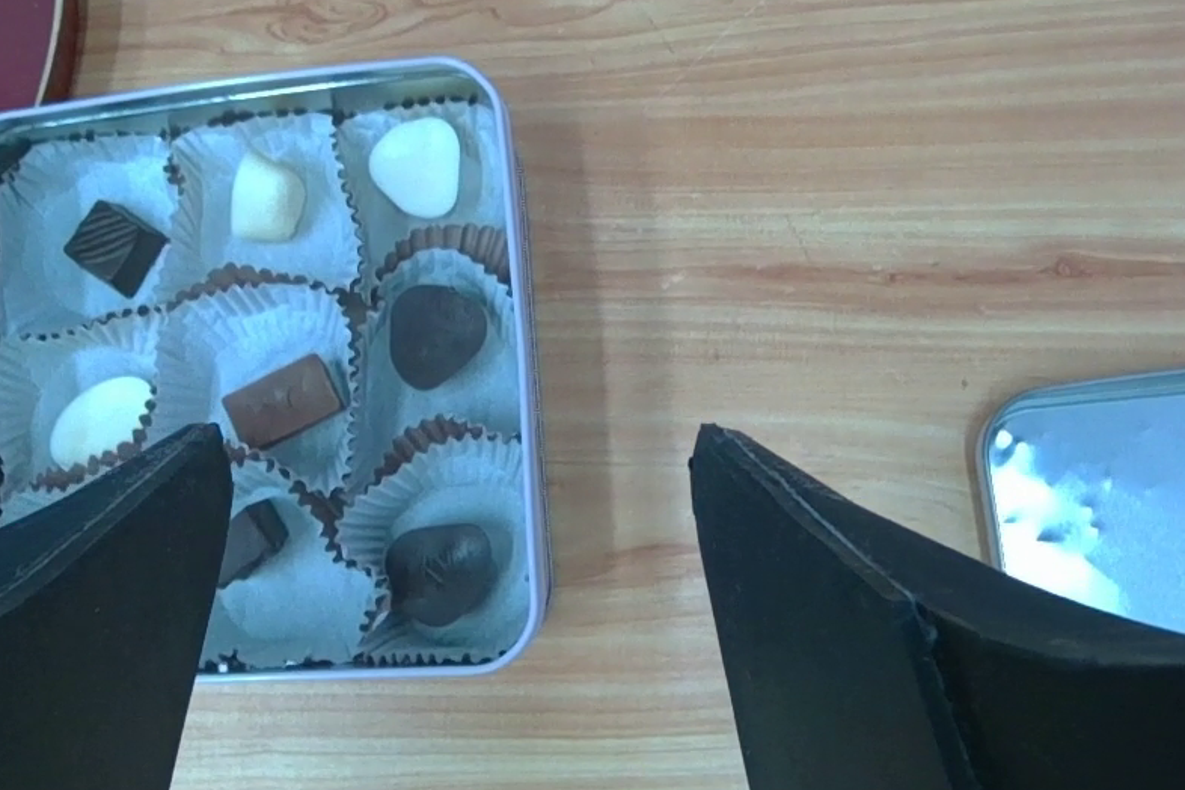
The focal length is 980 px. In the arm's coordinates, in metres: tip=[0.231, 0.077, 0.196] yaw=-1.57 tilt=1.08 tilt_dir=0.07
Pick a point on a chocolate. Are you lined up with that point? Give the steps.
Chocolate: pixel (115, 246)
Going straight down, the gripper lands at: (524, 489)
Error right in the image: about -0.143 m
Error up in the image: about 0.086 m
Image right, in the arm's axes = (cos(yaw), sin(yaw)) = (cos(-1.57), sin(-1.57)) = (0.001, -1.000)
Image up, in the arm's axes = (-sin(yaw), cos(yaw)) = (1.000, 0.001)
Move = error right * image right + error up * image up = -0.143 * (0.001, -1.000) + 0.086 * (1.000, 0.001) = (0.086, 0.143) m
Target = tip + move = (0.231, 0.077) + (0.086, 0.143) = (0.317, 0.220) m
Length of the move = sqrt(0.086^2 + 0.143^2) = 0.167 m
Lined up (within 0.02 m)? 0.167 >= 0.02, so no
